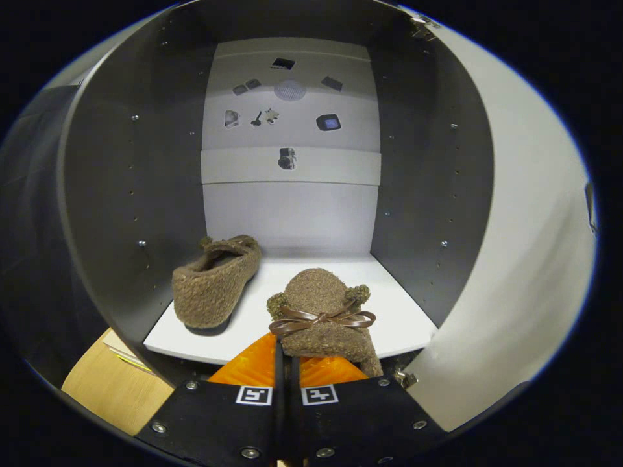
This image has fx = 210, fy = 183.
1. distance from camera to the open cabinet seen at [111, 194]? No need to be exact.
13cm
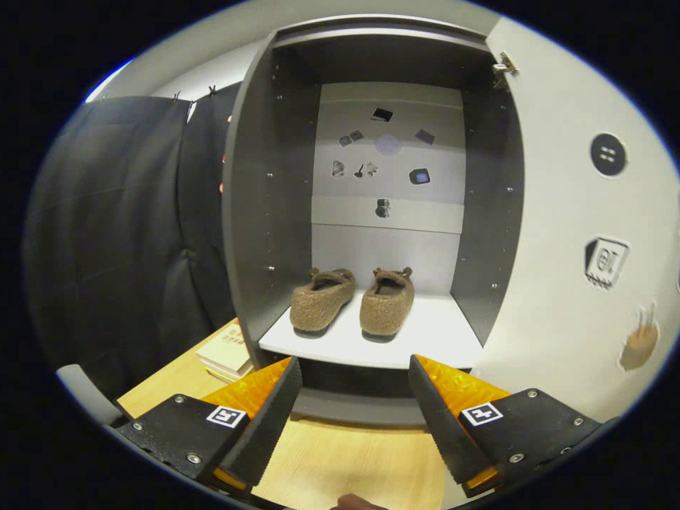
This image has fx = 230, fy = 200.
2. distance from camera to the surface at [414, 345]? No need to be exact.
30cm
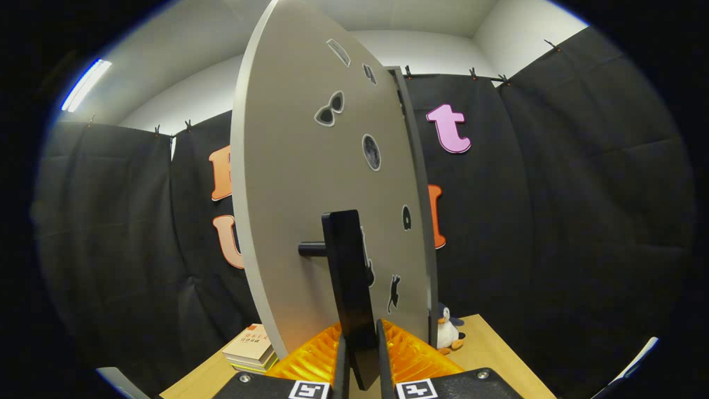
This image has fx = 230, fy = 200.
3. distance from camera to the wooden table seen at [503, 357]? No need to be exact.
41cm
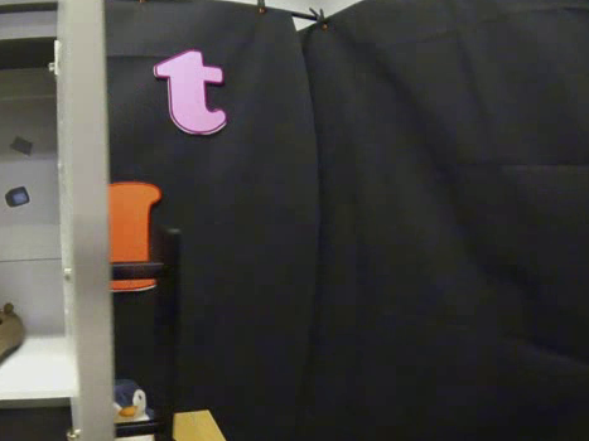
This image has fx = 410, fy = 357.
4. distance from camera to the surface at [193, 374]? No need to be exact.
93cm
